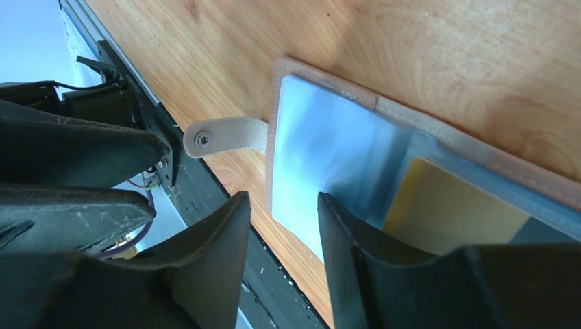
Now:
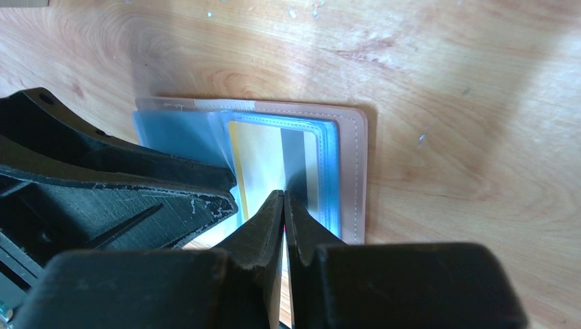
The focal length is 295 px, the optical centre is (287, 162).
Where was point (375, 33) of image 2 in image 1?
out of view
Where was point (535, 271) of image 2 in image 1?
out of view
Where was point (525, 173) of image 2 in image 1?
out of view
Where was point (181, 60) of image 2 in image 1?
[412, 34]
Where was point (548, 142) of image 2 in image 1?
out of view
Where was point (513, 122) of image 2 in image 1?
out of view
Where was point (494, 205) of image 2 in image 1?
out of view
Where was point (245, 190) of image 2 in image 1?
hidden
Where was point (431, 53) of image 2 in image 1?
out of view
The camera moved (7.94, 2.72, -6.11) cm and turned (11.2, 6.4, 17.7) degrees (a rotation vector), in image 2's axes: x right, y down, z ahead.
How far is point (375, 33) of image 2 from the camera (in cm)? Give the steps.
Same point in image 1: out of view, so can't triangulate
Depth ≈ 10.8 cm
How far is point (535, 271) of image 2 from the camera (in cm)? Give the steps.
Same point in image 1: out of view, so can't triangulate
Depth ≈ 10.9 cm
